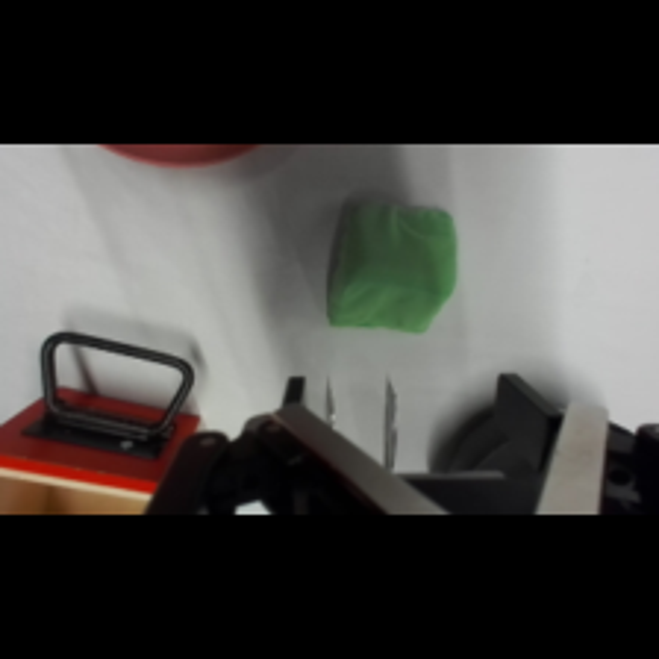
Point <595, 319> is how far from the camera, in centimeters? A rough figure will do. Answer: I'd estimate 30 cm.
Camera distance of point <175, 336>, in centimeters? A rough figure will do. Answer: I'd estimate 28 cm.
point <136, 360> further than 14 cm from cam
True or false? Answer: true
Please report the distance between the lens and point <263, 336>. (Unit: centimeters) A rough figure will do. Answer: It's about 29 cm away.
